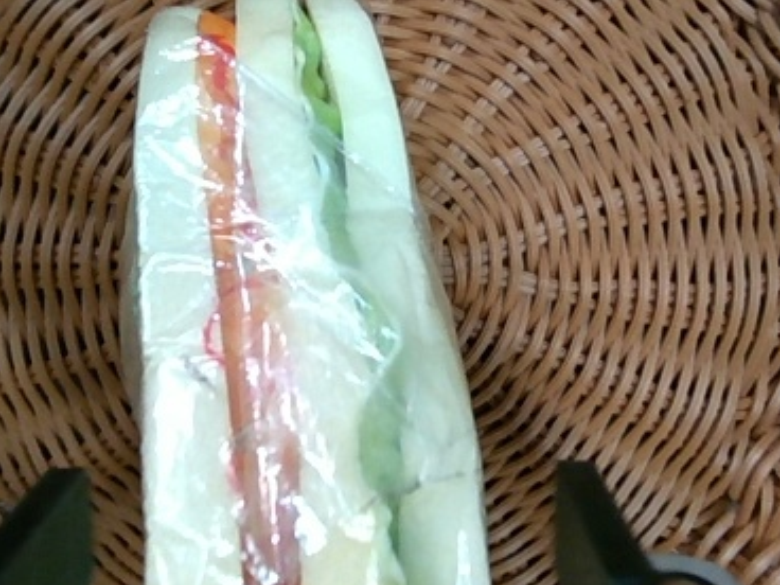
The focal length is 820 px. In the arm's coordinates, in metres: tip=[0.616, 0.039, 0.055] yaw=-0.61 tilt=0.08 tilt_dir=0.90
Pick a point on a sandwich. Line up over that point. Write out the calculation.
Sandwich: pixel (297, 359)
Going straight down, the gripper lands at: (315, 442)
Error right in the picture ≈ -0.002 m
Error up in the picture ≈ 0.020 m
Picture right, in the arm's axes = (cos(yaw), sin(yaw)) = (cos(-0.61), sin(-0.61)) = (0.820, -0.573)
Picture up, in the arm's axes = (-sin(yaw), cos(yaw)) = (0.573, 0.820)
Move = error right × picture right + error up × picture up = -0.002 × (0.820, -0.573) + 0.020 × (0.573, 0.820) = (0.010, 0.018) m
Goal = tip + move = (0.616, 0.039) + (0.010, 0.018) = (0.626, 0.057) m
Length of the move = √(0.010² + 0.018²) = 0.021 m
Lined up already (within 0.02 m)? 0.021 ≥ 0.02, so no
